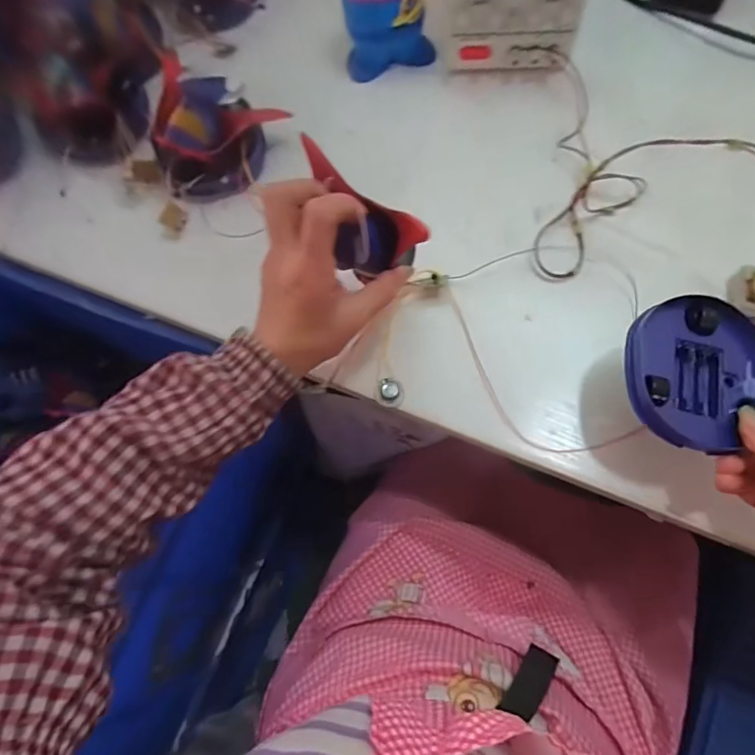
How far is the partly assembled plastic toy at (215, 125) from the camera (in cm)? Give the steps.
Edge pixels: (164, 50), (290, 117)
Real size ≈ 13.6 cm
Size in the image = sqrt((290 - 164)^2 + (117 - 50)^2) = 143 px
Focal length ≈ 490 px
Distance = focal length * real size / size in the image = 490 * 13.6 / 143 = 46.6 cm
